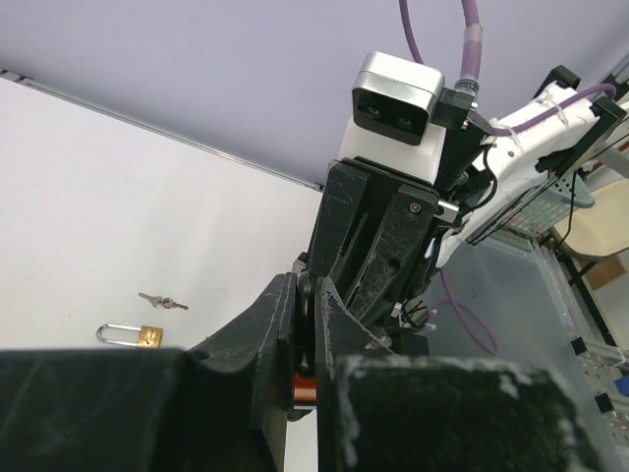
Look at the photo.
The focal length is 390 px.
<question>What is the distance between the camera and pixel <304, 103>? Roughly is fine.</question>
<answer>Measured from the camera, pixel <304, 103> is 73 cm away.</answer>
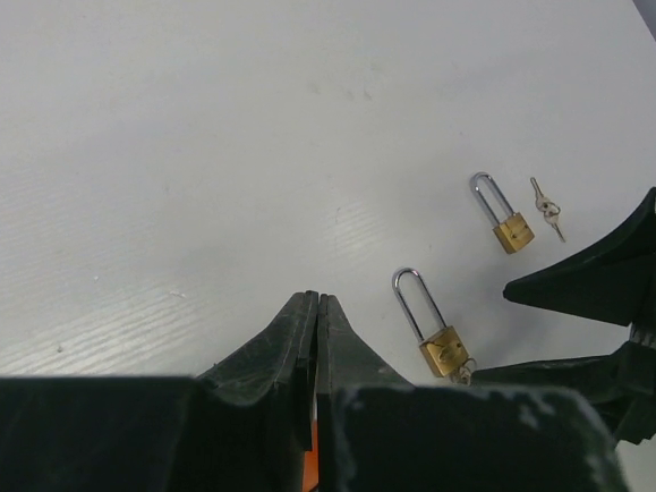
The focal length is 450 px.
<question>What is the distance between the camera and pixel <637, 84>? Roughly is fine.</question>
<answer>Measured from the camera, pixel <637, 84> is 53 cm away.</answer>
